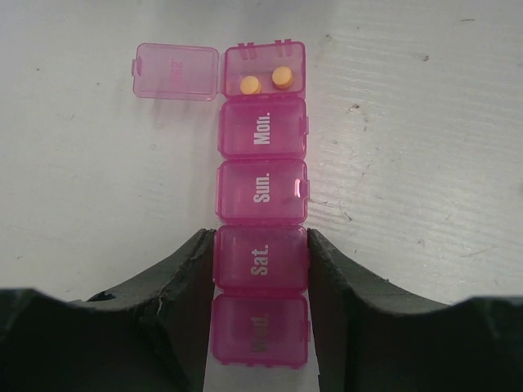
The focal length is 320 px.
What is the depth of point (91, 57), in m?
0.188
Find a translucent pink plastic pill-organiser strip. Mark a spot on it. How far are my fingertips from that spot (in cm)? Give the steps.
Where the fingertips would meet: at (262, 238), depth ≈ 14.9 cm
Translucent pink plastic pill-organiser strip: at (260, 316), depth ≈ 12.8 cm
Ahead = object depth − fingertip depth = 12.8 − 14.9 = -2.1 cm
Right of the fingertips ≈ -0.1 cm
Down from the fingertips ≈ 2.9 cm
Distance = √(ahead² + right² + down²) = √((-2.1)² + (-0.1)² + 2.9²) = 3.6 cm
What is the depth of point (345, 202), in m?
0.154
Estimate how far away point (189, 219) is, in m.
0.163
